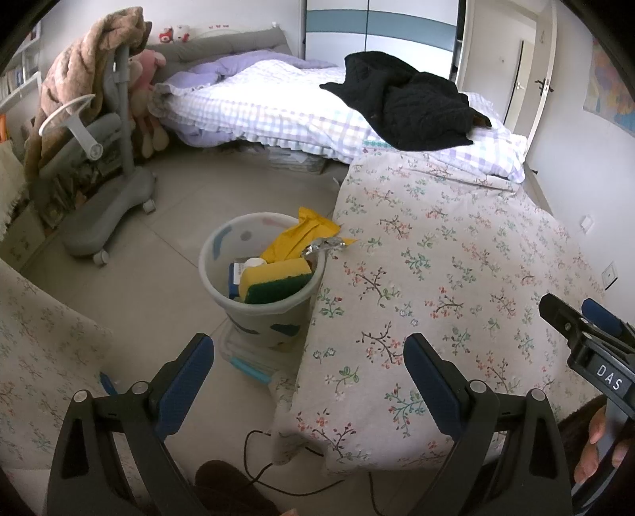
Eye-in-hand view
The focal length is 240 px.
Calculate the distance from the point at (344, 310) to the point at (285, 79).
[A] 123.8 cm
[B] 419.0 cm
[C] 227.7 cm
A

hey which is further back, the point at (299, 148) or the point at (424, 211)
[A] the point at (299, 148)
[B] the point at (424, 211)
A

Find the distance between the point at (371, 299) and the camera.
[A] 12.9 cm
[B] 28.4 cm
B

How far is the point at (427, 283) from me, looking through this camera?
[A] 59.4 cm
[B] 118.9 cm
[C] 29.7 cm
C

